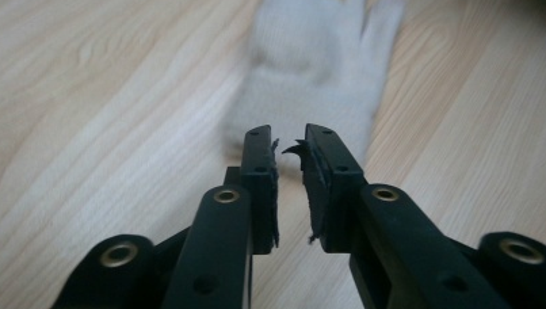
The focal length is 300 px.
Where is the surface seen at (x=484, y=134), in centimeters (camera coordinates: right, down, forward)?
(13.4, -1.3, 18.8)

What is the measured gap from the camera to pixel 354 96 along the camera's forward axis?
7.35 inches

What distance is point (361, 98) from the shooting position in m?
0.187

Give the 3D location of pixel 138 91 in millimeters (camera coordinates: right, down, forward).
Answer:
(-79, -37, 170)

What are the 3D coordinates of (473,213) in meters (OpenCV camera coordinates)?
(0.111, 0.033, 0.164)

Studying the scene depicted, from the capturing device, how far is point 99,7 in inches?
7.68

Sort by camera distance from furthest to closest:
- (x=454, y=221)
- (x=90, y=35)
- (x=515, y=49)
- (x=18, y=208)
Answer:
1. (x=515, y=49)
2. (x=90, y=35)
3. (x=454, y=221)
4. (x=18, y=208)

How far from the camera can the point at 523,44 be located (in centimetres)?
23.0

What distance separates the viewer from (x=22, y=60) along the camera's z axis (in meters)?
0.170

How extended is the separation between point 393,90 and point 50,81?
0.209m

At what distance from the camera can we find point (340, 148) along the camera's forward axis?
9.4 cm

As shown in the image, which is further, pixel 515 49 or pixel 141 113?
pixel 515 49

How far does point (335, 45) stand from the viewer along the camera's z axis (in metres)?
0.185

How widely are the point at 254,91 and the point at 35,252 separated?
0.444 feet

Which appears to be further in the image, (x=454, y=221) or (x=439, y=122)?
(x=439, y=122)

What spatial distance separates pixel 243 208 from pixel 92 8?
201 mm

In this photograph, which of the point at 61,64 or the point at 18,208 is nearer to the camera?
the point at 18,208

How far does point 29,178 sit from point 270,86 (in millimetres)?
136

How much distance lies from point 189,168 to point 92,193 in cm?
4.7

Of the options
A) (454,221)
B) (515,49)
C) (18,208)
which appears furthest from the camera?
(515,49)

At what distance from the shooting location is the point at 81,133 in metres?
0.155

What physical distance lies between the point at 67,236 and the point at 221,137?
0.285ft

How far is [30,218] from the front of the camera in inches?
5.25
